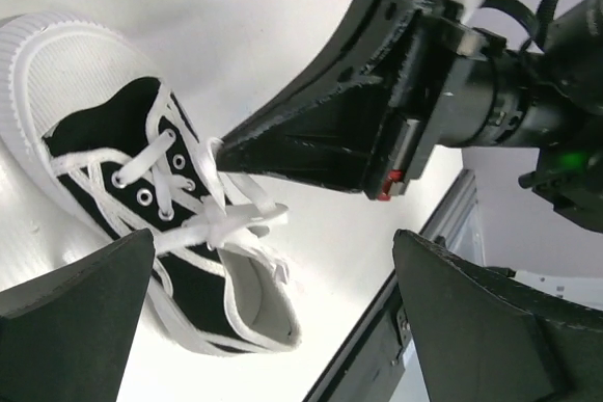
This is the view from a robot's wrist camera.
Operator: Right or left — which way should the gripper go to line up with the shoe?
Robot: left
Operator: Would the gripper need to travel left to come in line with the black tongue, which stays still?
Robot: yes
